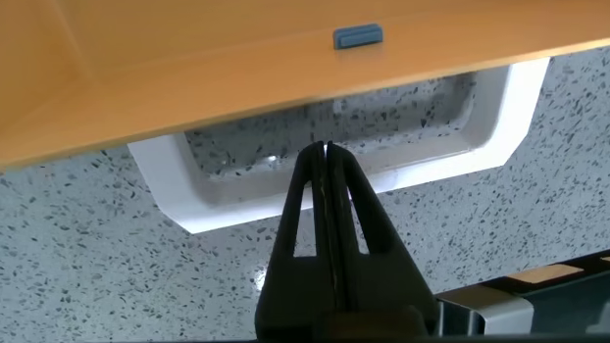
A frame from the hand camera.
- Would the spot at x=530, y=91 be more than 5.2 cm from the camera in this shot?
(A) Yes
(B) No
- A
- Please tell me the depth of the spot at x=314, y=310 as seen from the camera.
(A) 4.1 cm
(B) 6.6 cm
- B
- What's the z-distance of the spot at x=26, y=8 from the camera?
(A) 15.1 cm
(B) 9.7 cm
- B
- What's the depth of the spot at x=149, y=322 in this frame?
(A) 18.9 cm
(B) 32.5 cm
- A
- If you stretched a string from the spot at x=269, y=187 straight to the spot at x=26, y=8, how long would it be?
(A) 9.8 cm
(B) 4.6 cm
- A
